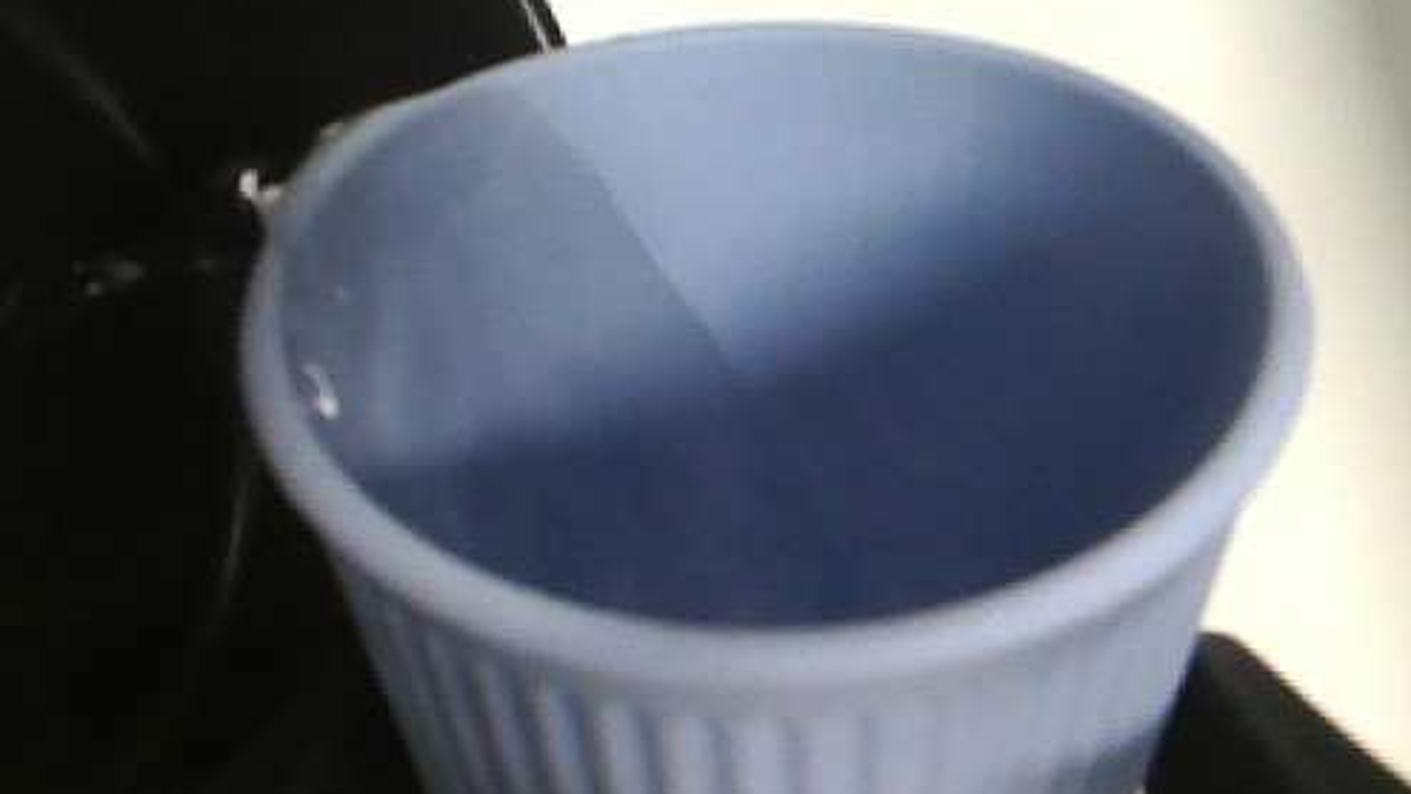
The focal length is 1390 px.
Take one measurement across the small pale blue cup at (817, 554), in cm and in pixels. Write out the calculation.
Physical size ~ 6.1 cm
Edge pixels: (332, 554), (1221, 554)
Apparent size = 1221 - 332 = 889 px
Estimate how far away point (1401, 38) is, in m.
0.351
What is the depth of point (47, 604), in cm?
23.4
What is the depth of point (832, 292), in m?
0.169
